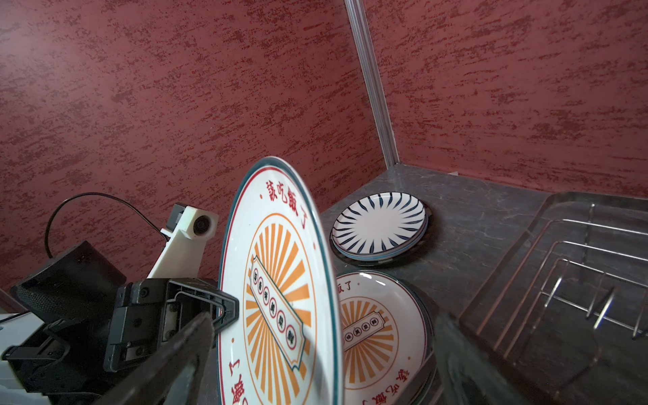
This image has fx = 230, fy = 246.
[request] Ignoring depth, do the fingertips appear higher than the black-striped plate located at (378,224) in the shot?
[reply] No.
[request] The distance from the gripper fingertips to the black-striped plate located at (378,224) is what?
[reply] It measures 16.8 inches.
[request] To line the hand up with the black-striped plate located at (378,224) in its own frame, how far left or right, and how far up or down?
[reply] You'd move 5.2 inches to the right and 7.4 inches down.
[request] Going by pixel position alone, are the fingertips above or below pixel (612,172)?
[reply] The fingertips appear below pixel (612,172) in the image.
